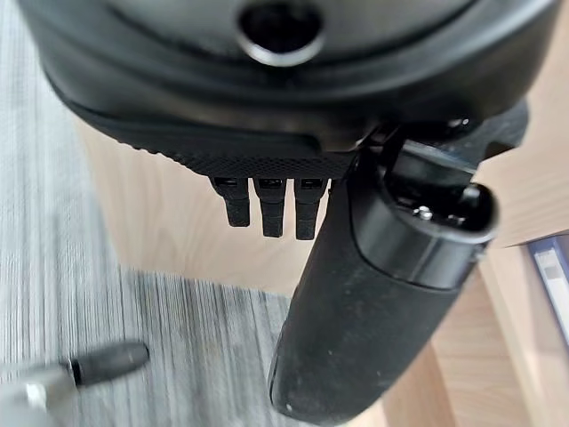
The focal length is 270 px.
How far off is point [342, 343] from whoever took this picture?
The depth of point [342, 343] is 7.4cm.
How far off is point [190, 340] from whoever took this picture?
The depth of point [190, 340] is 57.0cm.
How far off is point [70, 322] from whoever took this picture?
The depth of point [70, 322] is 50.7cm.
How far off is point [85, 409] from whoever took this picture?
The depth of point [85, 409] is 47.7cm.
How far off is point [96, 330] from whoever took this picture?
The depth of point [96, 330] is 51.7cm.
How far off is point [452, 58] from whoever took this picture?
The depth of point [452, 58] is 4.3cm.
